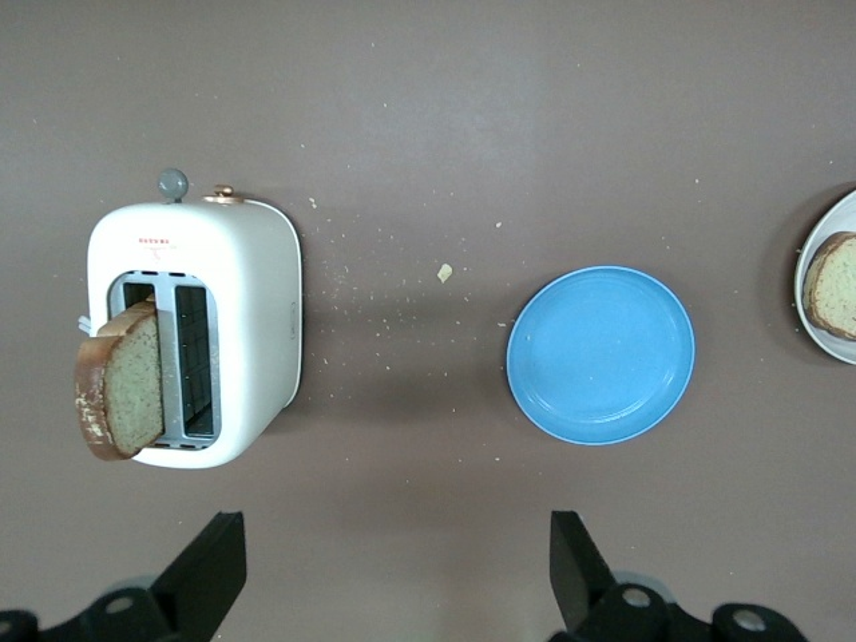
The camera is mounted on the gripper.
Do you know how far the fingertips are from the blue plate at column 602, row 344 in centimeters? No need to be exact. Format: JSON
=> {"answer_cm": 44}
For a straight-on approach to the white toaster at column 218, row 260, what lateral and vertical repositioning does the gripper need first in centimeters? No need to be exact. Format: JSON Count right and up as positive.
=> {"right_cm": -15, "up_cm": 9}
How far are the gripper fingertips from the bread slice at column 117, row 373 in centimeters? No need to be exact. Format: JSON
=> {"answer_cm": 30}
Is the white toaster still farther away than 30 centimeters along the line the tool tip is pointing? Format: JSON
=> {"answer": false}
